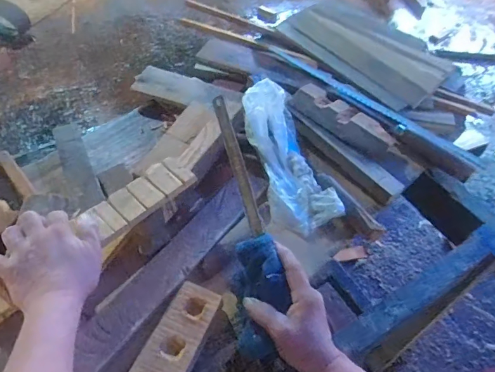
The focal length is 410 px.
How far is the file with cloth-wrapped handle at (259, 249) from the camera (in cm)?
47.8
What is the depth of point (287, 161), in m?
0.56
